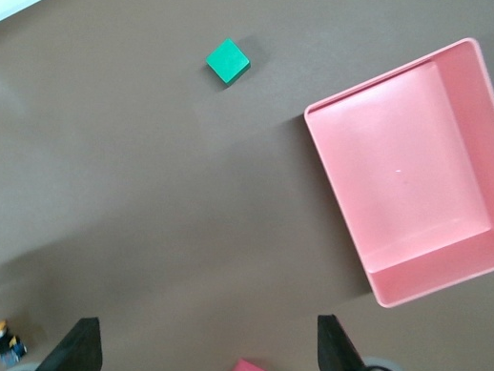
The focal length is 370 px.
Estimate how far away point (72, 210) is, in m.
0.667
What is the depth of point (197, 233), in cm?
65.7
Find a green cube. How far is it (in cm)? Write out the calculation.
Pixel: (228, 61)
Edges: (215, 49), (241, 74)
Apparent size = sqrt((241 - 215)^2 + (74 - 49)^2) = 36 px
Physical size ≈ 5.4 cm
Depth = focal length * physical size / apparent size = 370 * 5.4 / 36 = 55.5 cm
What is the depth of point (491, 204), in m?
0.593
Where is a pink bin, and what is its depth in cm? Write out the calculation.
Pixel: (413, 142)
Edges: (388, 73), (462, 280)
Apparent size = sqrt((462 - 388)^2 + (280 - 73)^2) = 220 px
Physical size ≈ 33.6 cm
Depth = focal length * physical size / apparent size = 370 * 33.6 / 220 = 56.5 cm
